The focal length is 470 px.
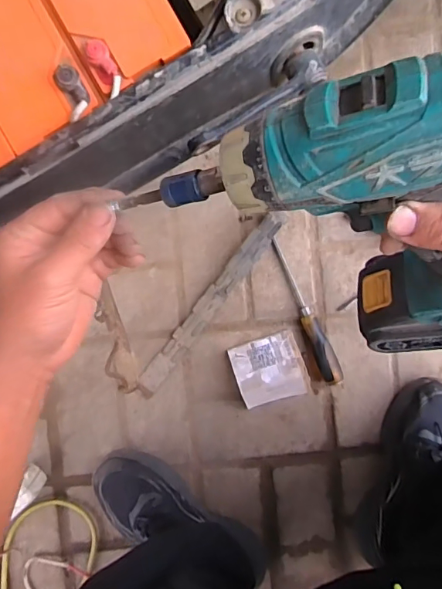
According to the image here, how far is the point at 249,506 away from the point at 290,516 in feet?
0.201

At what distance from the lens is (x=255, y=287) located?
670 millimetres

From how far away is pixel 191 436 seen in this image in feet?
2.202

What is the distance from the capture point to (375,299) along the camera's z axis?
34.1 cm

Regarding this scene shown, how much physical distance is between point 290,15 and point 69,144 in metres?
0.184

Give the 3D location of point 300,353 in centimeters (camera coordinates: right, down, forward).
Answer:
(11.0, 8.2, 64.9)

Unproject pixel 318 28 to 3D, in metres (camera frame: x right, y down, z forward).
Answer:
(0.075, -0.205, 0.359)

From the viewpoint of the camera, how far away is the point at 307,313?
0.656 metres

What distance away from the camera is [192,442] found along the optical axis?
0.671 metres

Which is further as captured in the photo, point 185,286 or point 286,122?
point 185,286

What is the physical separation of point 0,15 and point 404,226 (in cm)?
32.8

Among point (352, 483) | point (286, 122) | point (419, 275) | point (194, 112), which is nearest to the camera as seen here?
point (286, 122)

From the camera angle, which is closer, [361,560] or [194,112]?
[194,112]

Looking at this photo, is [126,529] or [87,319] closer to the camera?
[87,319]

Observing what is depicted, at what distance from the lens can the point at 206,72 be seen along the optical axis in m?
0.338

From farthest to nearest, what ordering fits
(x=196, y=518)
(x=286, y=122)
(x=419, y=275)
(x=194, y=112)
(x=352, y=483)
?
(x=352, y=483) > (x=196, y=518) > (x=194, y=112) > (x=419, y=275) > (x=286, y=122)

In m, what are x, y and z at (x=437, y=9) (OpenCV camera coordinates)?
(0.306, -0.402, 0.659)

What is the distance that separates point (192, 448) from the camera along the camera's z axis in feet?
2.203

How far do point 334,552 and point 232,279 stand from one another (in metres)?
0.423

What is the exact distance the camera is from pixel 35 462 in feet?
2.192

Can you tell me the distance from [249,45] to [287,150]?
0.166 m

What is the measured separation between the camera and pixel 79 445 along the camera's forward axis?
674 millimetres

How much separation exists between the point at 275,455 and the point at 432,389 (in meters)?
0.236
